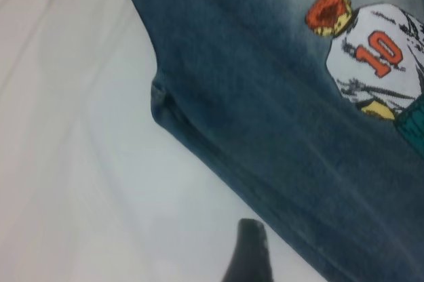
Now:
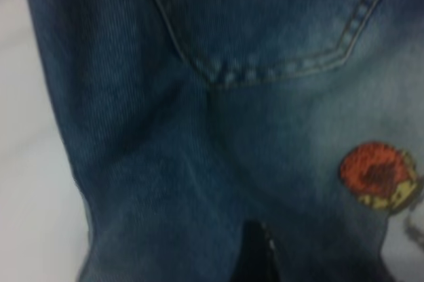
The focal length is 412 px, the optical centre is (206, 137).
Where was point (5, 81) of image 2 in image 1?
[111, 98]
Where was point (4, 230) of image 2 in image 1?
[135, 196]
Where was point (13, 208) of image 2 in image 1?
[138, 181]
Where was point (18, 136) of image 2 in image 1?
[129, 133]
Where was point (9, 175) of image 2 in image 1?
[129, 161]
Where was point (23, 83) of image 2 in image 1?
[123, 97]
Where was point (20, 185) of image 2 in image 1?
[139, 165]
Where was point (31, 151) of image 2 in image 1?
[140, 141]
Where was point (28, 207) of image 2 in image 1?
[148, 177]
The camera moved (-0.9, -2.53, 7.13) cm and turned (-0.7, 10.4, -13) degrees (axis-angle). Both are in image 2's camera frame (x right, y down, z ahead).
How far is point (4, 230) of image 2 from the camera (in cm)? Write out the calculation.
Match in image 1: (135, 196)
Lens distortion: small
With the camera's turn undone = (135, 196) rotated by (0.7, -10.4, 13) degrees = (44, 167)
Disparity in y = 167 - 230 = -63 px
Pixels from centre = 167 - 137 = 30 px
Depth = (focal length * move down - pixels from centre * move ahead) / disparity = (412 * (-2.53) - 30 * 7.13) / (-63) = (-1042.36 - 213.9) / (-63) = -1256.26 / (-63) = 19.9 cm
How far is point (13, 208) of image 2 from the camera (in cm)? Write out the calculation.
Match in image 1: (138, 181)
Lens distortion: small
With the camera's turn undone = (138, 181) rotated by (0.7, -10.4, 13) degrees = (50, 152)
Disparity in y = 152 - 208 = -56 px
Pixels from centre = 152 - 137 = 15 px
Depth = (focal length * move down - pixels from centre * move ahead) / disparity = (412 * (-2.53) - 15 * 7.13) / (-56) = (-1042.36 - 106.95) / (-56) = -1149.31 / (-56) = 20.5 cm
